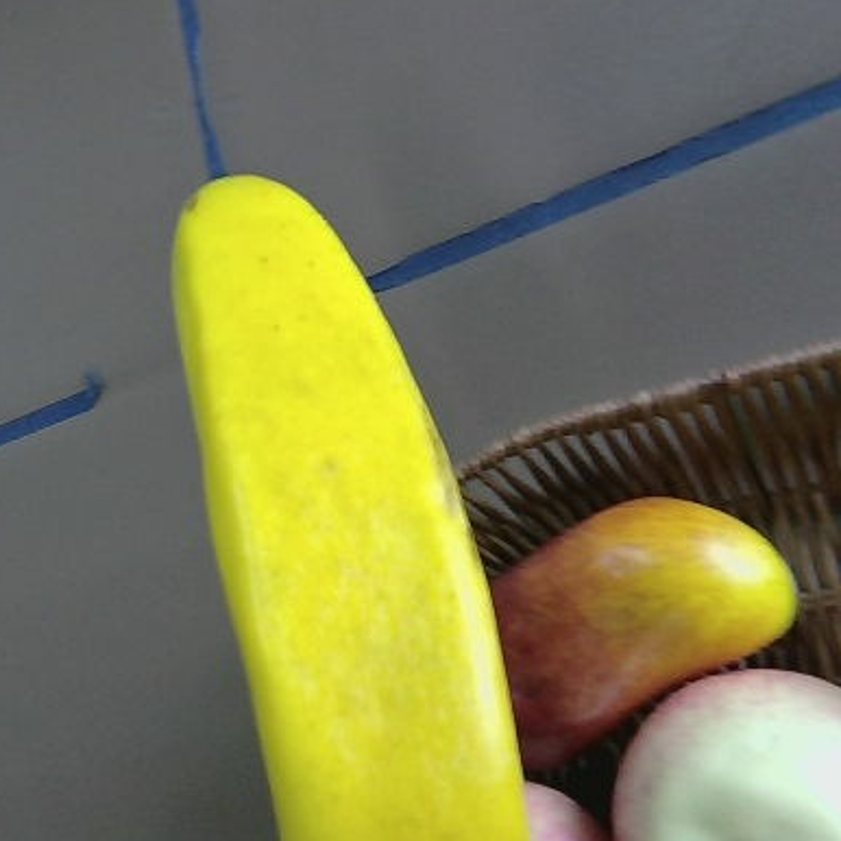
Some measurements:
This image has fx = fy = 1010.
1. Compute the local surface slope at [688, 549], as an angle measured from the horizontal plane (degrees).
Approximately 35°.
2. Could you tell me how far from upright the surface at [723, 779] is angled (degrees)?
Approximately 60°.
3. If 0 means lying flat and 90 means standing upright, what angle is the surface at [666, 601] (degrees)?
Approximately 13°.
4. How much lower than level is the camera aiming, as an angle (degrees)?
Approximately 64°.
